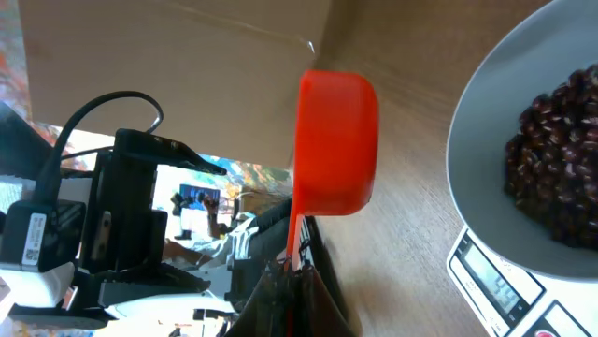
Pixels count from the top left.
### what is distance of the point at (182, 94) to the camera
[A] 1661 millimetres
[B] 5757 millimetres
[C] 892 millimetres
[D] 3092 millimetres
C

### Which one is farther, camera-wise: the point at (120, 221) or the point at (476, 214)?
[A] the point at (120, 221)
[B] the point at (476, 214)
A

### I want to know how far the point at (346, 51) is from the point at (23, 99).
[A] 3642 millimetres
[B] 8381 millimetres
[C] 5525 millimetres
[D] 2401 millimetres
D

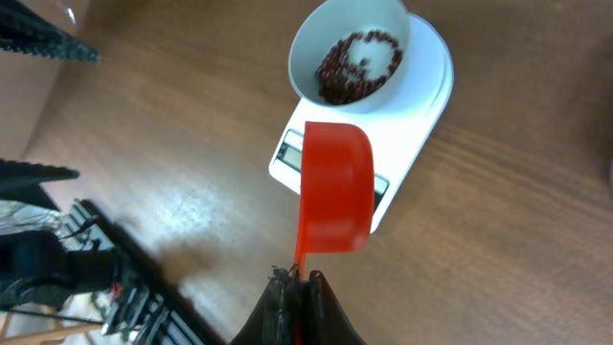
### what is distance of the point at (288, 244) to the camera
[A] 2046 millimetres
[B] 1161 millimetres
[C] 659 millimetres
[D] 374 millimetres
D

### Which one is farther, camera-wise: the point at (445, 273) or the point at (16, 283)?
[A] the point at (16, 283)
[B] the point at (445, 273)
A

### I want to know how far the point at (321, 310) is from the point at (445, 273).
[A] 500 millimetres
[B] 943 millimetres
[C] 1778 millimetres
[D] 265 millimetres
D

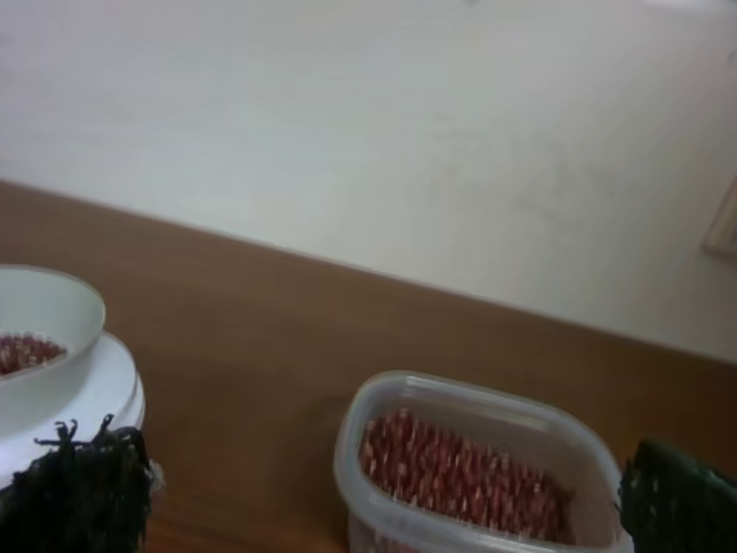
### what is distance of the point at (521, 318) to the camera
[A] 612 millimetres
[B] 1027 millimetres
A

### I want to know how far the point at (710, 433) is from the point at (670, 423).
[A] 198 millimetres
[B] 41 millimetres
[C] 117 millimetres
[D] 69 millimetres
B

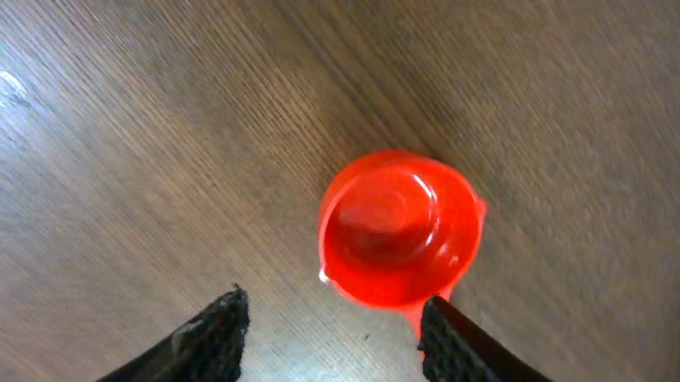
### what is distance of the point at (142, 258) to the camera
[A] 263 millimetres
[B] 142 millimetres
B

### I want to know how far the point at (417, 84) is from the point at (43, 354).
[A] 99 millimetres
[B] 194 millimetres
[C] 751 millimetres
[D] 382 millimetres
B

